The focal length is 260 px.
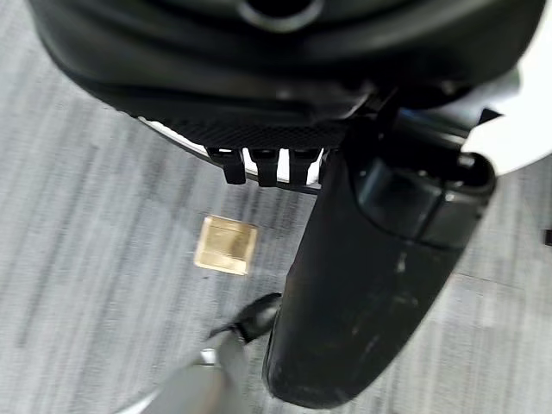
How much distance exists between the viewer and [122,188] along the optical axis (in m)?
0.60

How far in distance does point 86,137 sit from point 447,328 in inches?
37.87

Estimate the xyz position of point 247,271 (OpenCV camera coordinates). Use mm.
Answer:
(-94, 123, 603)

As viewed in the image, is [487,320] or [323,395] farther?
[487,320]

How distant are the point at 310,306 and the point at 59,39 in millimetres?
74

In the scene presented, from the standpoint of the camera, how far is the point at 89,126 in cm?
61.0

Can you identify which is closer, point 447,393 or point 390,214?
point 390,214

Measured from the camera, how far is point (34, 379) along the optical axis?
53.3cm

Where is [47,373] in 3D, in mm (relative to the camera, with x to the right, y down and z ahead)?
(-501, 321, 537)

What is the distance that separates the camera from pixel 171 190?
0.61 metres

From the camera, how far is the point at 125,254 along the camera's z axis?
22.92 inches

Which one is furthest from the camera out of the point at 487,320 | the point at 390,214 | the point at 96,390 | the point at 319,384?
the point at 487,320

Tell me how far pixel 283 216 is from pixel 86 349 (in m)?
0.50

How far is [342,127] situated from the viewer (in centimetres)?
6.7

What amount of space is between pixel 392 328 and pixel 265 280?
1.839ft

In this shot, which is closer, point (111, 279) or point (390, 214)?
point (390, 214)

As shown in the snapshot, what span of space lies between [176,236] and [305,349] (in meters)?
0.58

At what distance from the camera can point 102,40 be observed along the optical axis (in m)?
0.04

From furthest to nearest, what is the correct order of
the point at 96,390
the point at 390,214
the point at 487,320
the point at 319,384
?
the point at 487,320 → the point at 96,390 → the point at 319,384 → the point at 390,214

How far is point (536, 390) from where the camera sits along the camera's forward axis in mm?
638

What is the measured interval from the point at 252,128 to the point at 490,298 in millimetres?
810

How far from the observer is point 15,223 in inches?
22.36

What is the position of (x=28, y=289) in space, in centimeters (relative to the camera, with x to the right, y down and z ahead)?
(-55.4, 15.2, 55.4)
